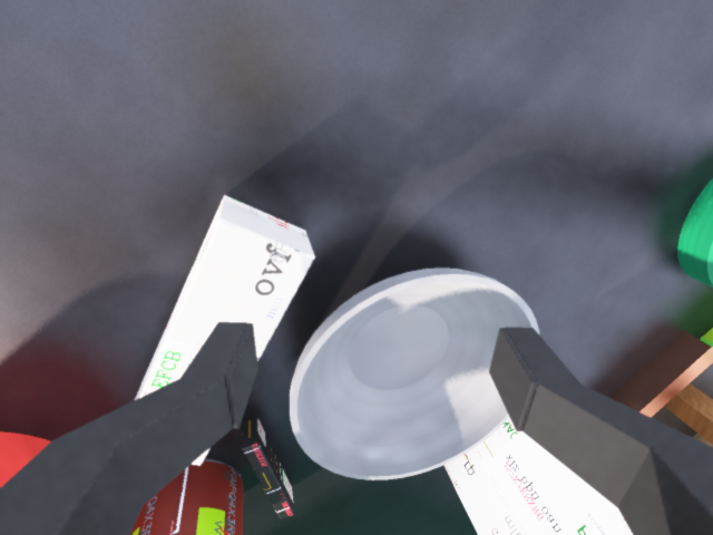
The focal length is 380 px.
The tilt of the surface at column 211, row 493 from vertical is 0 degrees.
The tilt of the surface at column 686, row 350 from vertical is 0 degrees.
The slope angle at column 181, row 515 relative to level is 90 degrees.
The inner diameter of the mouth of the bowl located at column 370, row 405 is 12 cm.
